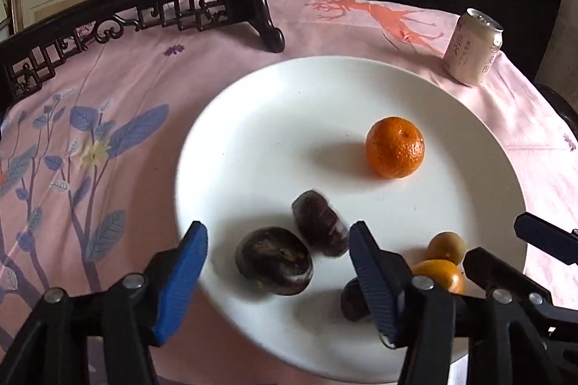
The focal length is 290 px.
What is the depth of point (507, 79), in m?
0.324
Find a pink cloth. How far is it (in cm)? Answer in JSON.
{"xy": [71, 208], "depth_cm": 18.0}
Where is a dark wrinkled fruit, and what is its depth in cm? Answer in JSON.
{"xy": [353, 305], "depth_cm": 12.8}
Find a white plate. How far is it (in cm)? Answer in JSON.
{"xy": [283, 132], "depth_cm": 22.8}
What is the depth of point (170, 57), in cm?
31.5
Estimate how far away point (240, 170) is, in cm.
20.2
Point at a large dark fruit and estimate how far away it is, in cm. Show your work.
Location: (270, 257)
Edges: (242, 239), (310, 280)
Size in pixels = sqrt((310 - 242)^2 + (280 - 239)^2) = 79 px
Physical size: about 4.1 cm
Depth = focal length * physical size / size in pixels = 290 * 4.1 / 79 = 15.1 cm
